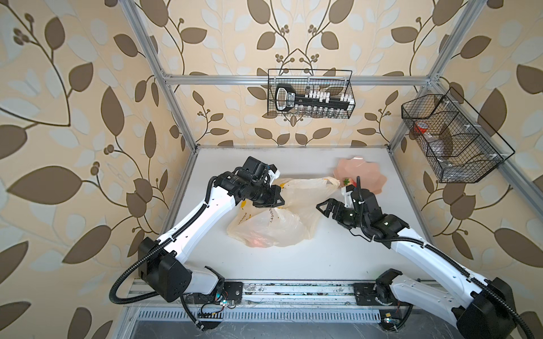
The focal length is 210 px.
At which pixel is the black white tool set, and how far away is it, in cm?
(304, 103), 85.4 cm
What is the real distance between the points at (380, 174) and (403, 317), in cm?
60.2
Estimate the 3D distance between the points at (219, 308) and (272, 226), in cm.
33.5
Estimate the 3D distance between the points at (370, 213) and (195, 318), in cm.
68.2
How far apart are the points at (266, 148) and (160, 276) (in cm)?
89.7
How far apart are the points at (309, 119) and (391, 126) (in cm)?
45.6
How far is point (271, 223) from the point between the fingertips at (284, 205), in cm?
8.1
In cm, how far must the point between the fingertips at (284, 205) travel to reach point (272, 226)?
8.8
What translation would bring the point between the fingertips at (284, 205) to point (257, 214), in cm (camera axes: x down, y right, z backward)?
4.0, -9.8, -2.8
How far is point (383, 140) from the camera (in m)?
1.227
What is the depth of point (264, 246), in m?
0.800
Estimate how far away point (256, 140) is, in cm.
122.4
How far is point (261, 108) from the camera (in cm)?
86.0
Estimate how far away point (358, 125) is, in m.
1.136
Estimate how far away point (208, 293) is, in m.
0.629
